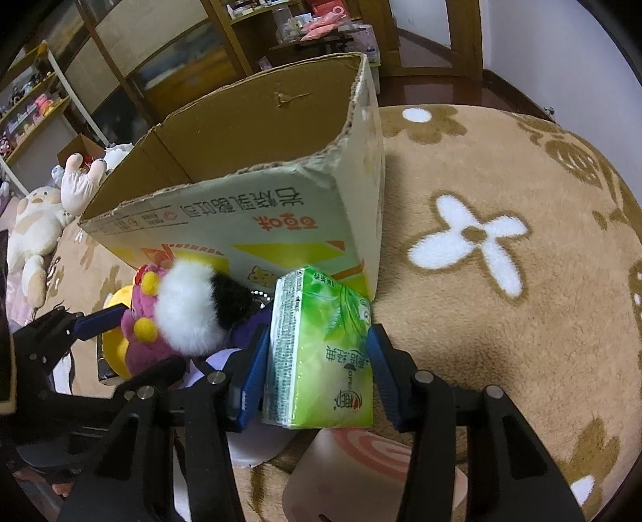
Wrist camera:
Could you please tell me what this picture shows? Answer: It shows a gripper holding a small green packet in front of an open cardboard box on a flower-patterned blanket.
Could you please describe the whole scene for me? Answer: A black gripper with blue pads is holding a green and white packet above a tan blanket with white and brown flowers. Behind the packet is an open cardboard box, with small plush items beside it. White plush toys, shelves and a wooden door frame can be seen further back.
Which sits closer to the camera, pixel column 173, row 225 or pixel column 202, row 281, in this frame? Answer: It looks like pixel column 173, row 225 is nearer.
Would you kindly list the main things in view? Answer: Gripper, green packet, cardboard box, plush toys, flowered blanket, shelves
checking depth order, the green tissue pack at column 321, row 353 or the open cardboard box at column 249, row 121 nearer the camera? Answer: That would be the green tissue pack.
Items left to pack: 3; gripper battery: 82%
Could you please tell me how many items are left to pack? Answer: 3 items
